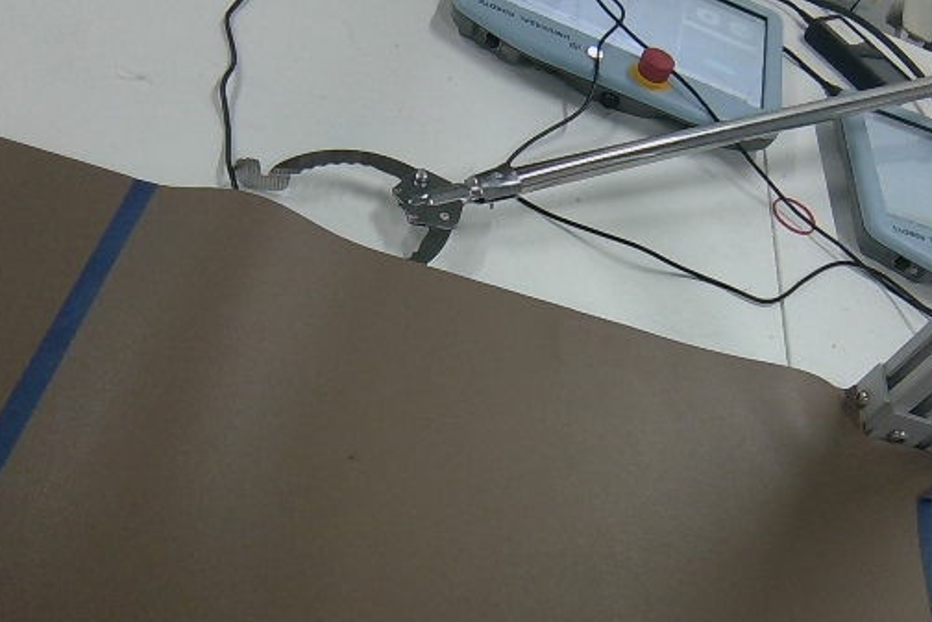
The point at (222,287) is zero millimetres above the table.
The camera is three hundred two millimetres above the table.
